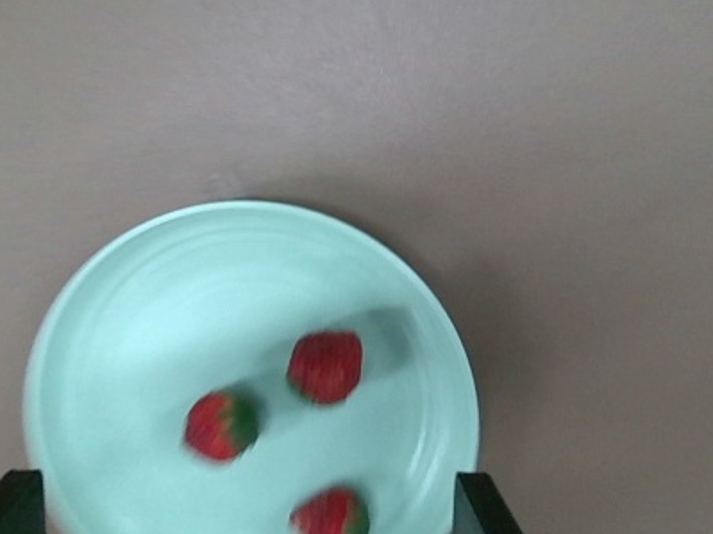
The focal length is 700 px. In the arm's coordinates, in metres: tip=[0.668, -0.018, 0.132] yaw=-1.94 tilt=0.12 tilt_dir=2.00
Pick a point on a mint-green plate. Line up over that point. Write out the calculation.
Mint-green plate: at (195, 306)
Where the gripper would land: (300, 305)
Offset right in the picture ≈ -0.047 m
Offset up in the picture ≈ 0.000 m
Picture right, in the arm's axes = (cos(yaw), sin(yaw)) = (cos(-1.94), sin(-1.94)) = (-0.361, -0.933)
Picture up, in the arm's axes = (-sin(yaw), cos(yaw)) = (0.933, -0.361)
Move = offset right × picture right + offset up × picture up = -0.047 × (-0.361, -0.933) + 0.000 × (0.933, -0.361) = (0.017, 0.044) m
Target = tip + move = (0.668, -0.018) + (0.017, 0.044) = (0.685, 0.026) m
Length of the move = √(0.017² + 0.044²) = 0.047 m
Lined up to begin with (within 0.02 m)? 0.047 ≥ 0.02, so no
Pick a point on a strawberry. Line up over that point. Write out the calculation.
Strawberry: at (322, 374)
Where the gripper would land: (300, 305)
Offset right in the picture ≈ 0.011 m
Offset up in the picture ≈ -0.023 m
Picture right, in the arm's axes = (cos(yaw), sin(yaw)) = (cos(-1.94), sin(-1.94)) = (-0.361, -0.933)
Picture up, in the arm's axes = (-sin(yaw), cos(yaw)) = (0.933, -0.361)
Move = offset right × picture right + offset up × picture up = 0.011 × (-0.361, -0.933) + (-0.023) × (0.933, -0.361) = (-0.025, -0.002) m
Target = tip + move = (0.668, -0.018) + (-0.025, -0.002) = (0.643, -0.020) m
Length of the move = √((-0.025)² + (-0.002)²) = 0.025 m
Lined up to begin with (within 0.02 m)? 0.025 ≥ 0.02, so no
